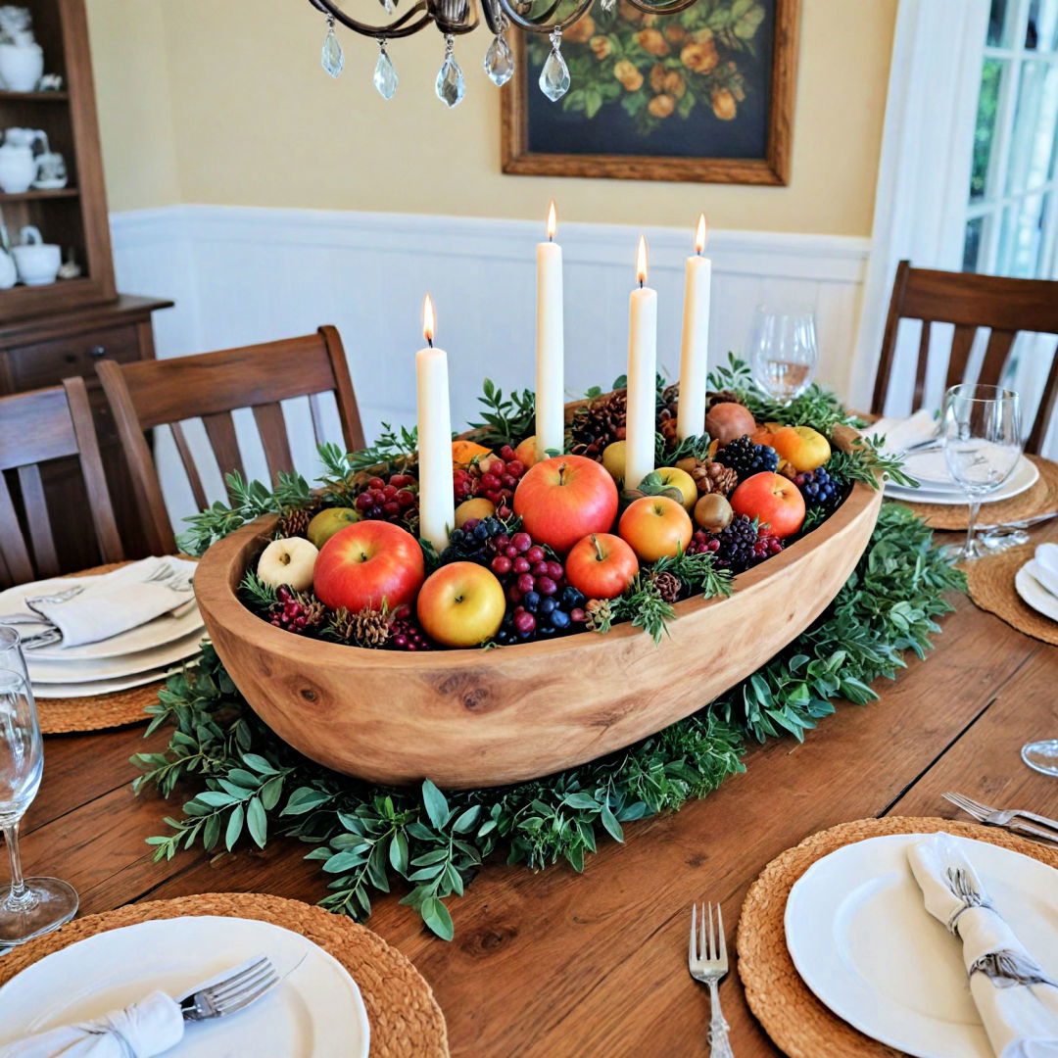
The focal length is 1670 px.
is the wine glass at pixel [979, 449] behind point [688, 647] depth-wise Yes.
Next, the distance between point [284, 677] and the white dinner plate at pixel [110, 664]. Measure in centimeters. A rough figure will do. Tell me briefly. I'd say 42 cm.
Measure how much further back the woven rattan placemat at pixel [96, 703] is relative to the green foliage garland at pixel [552, 803]. Measure in centimeters. A rough figure will do. Tell me briefly. Something like 22 cm.
